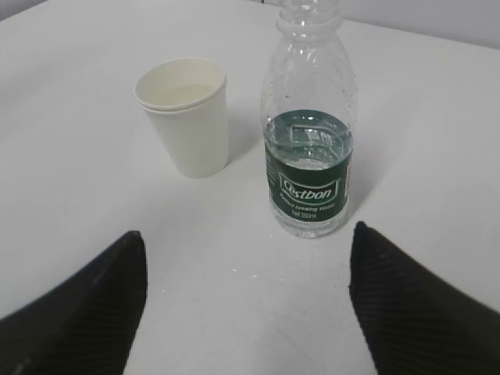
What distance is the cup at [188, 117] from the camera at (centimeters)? 29.2 cm
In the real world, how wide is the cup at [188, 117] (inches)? 2.5 in
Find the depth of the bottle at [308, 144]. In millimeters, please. 229 mm
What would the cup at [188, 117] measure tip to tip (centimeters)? 10.4 cm
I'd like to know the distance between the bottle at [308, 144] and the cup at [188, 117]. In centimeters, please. 10.6 cm
